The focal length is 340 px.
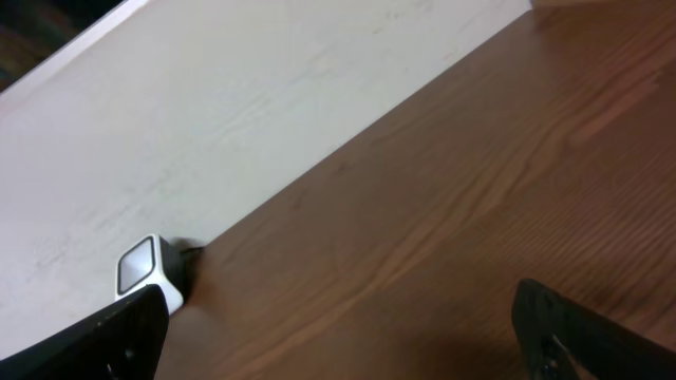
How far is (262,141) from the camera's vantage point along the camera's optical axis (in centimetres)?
58.3

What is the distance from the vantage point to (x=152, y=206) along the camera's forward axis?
578mm

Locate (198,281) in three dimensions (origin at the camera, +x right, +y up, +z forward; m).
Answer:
(-0.217, -0.147, 0.540)

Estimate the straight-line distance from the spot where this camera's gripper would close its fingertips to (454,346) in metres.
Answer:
0.186

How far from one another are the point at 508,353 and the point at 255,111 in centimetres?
48.1

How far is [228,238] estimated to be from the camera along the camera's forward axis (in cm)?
59.8

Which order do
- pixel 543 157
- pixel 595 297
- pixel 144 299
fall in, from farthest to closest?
pixel 543 157 → pixel 595 297 → pixel 144 299

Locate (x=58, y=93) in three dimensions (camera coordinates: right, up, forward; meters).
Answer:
(-0.398, 0.137, 0.488)

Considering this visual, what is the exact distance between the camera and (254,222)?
58.8 centimetres

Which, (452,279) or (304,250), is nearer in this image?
(452,279)

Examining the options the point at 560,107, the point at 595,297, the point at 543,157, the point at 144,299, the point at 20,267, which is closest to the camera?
the point at 144,299

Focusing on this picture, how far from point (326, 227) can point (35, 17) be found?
0.518m

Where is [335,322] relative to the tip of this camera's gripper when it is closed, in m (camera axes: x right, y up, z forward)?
(0.001, -0.091, 0.226)

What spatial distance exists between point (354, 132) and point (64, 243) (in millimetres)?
525

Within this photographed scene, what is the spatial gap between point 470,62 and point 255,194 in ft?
1.443

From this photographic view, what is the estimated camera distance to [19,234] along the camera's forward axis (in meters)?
0.545

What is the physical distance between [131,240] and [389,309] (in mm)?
497

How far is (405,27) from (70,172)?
58.5 centimetres

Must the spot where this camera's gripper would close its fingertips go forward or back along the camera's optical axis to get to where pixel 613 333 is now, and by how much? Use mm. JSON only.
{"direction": "back", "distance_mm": 30}

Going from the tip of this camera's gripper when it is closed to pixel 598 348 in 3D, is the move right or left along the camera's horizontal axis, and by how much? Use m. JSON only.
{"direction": "right", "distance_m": 0.051}

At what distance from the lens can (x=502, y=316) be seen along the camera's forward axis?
23.9 centimetres

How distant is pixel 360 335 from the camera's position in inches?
11.56

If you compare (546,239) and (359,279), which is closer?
(546,239)

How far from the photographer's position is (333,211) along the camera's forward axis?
1.550 feet

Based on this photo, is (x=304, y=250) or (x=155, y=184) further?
(x=155, y=184)

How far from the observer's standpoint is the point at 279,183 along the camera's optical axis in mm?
618

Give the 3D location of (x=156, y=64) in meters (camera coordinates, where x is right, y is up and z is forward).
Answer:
(-0.264, 0.183, 0.505)
